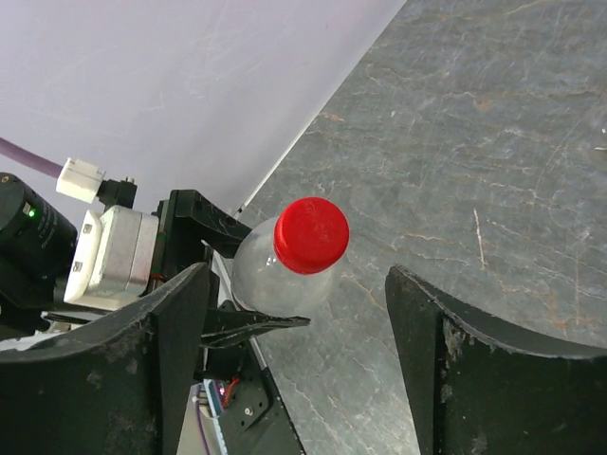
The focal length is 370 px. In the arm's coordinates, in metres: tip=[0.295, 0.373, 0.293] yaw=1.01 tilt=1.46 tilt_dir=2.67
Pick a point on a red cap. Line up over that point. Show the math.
Red cap: at (311, 234)
Spot straight below the gripper: (498, 366)
Gap right in the image: about 0.005 m, ignoring height (the point only appears left of the landing spot because of the viewpoint)
Gap up in the image: about 0.018 m
Image right, in the arm's axes = (cos(yaw), sin(yaw)) = (cos(1.01), sin(1.01)) = (0.532, 0.847)
Image up, in the arm's axes = (-sin(yaw), cos(yaw)) = (-0.847, 0.532)
Move = gap right * image right + gap up * image up = 0.005 * (0.532, 0.847) + 0.018 * (-0.847, 0.532) = (-0.013, 0.014) m
New position = tip + move = (0.295, 0.373) + (-0.013, 0.014) = (0.282, 0.387) m
Length of the move = sqrt((-0.013)^2 + 0.014^2) = 0.019 m
Lined up before the move (within 0.02 m)? 0.019 < 0.02, so yes
